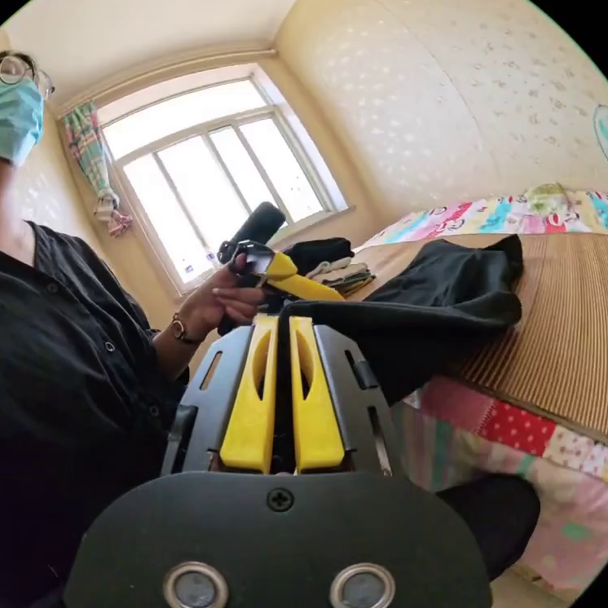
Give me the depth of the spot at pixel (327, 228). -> 2.04 meters
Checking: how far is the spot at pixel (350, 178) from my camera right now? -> 2.11 meters
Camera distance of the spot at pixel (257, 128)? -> 1.93 meters
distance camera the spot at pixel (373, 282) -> 0.88 meters
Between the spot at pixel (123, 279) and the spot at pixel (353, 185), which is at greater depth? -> the spot at pixel (353, 185)
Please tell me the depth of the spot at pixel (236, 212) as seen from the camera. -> 1.88 meters
